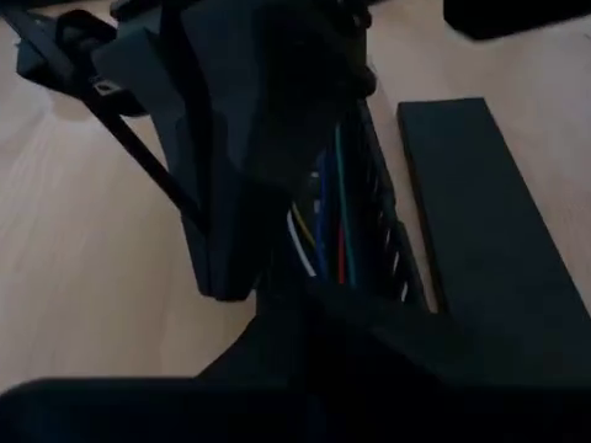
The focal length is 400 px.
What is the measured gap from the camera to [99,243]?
205 millimetres

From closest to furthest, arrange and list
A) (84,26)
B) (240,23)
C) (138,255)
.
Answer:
(240,23), (84,26), (138,255)

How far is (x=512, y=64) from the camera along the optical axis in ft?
0.920

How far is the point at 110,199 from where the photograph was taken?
0.227m

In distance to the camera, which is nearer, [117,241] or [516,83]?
[117,241]

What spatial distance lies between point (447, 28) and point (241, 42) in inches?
11.27

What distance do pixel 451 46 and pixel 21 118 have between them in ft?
1.104

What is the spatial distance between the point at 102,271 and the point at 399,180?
0.524 ft

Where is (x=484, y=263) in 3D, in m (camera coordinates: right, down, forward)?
(0.078, 0.018, 0.169)

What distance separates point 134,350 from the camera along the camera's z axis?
0.163 meters

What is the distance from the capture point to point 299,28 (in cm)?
10.0

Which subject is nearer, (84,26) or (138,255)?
(84,26)

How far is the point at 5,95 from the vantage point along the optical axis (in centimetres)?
32.8

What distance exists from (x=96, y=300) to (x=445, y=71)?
26.2cm

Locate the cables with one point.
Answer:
(341,260)

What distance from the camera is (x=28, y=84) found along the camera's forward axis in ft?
1.106

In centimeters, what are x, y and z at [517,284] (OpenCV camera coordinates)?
(8.7, 2.5, 16.1)

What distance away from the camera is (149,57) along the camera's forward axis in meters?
0.106
